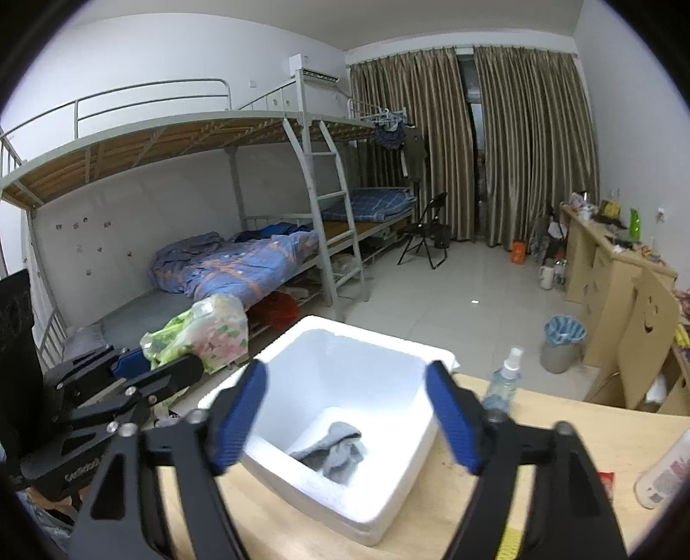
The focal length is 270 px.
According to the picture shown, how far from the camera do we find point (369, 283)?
95.97 inches

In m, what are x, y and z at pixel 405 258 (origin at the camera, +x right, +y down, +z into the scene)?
(0.690, -0.389, 2.915)

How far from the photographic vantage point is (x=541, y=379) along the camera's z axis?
1.146 meters

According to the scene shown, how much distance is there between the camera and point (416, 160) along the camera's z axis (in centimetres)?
291.7

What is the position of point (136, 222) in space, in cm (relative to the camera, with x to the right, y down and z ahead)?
(-158.5, -53.6, 149.7)

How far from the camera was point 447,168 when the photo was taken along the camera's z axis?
2.933 m

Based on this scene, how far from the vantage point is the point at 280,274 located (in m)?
1.403

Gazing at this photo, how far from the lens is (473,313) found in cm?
181.6

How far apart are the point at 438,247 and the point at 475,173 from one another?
119.4cm

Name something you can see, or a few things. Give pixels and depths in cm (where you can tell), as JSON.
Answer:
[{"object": "crinkled pack", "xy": [203, 336], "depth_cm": 12.3}, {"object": "wooden bench", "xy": [568, 411]}]

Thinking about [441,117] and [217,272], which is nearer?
[217,272]

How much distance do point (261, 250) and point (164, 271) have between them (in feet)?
2.635

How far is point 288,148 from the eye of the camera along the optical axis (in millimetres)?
2605

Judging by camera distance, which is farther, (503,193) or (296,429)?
(503,193)

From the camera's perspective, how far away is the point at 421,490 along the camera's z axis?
0.240 meters

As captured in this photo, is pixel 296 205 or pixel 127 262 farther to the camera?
pixel 296 205

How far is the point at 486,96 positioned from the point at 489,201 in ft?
4.569

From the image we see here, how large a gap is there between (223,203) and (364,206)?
1612mm
